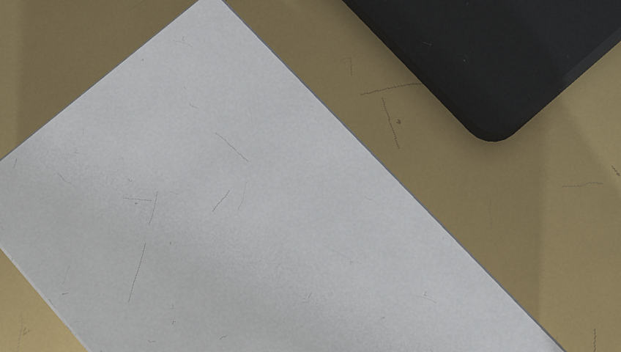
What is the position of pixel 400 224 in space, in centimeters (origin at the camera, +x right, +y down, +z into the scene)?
(2.2, 1.2, 26.1)

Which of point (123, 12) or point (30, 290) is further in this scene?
point (123, 12)

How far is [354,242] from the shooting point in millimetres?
259

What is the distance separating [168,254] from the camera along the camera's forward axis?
25.8 centimetres

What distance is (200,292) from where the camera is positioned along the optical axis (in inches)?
10.07

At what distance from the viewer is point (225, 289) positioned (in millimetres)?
256

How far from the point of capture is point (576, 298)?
1.017 ft

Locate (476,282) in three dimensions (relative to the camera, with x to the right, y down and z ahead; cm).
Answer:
(4.0, 2.6, 25.6)

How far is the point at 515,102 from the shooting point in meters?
0.32

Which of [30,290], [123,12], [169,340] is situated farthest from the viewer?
[123,12]

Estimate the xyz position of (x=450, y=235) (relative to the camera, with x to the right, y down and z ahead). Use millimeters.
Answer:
(34, 15, 260)

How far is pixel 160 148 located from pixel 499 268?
10.9cm

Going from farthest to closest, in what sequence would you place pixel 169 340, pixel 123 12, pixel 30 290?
pixel 123 12 → pixel 30 290 → pixel 169 340

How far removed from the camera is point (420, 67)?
32.0cm

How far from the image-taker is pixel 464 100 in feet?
1.03

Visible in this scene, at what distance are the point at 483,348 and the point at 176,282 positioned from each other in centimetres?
7.5

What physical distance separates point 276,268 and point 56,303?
0.175ft

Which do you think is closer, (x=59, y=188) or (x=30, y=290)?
(x=59, y=188)

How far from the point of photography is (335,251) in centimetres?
25.9

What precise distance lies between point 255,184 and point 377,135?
0.233 ft

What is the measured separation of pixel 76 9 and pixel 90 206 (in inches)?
3.84

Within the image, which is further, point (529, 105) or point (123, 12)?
point (123, 12)

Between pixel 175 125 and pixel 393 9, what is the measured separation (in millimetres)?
89
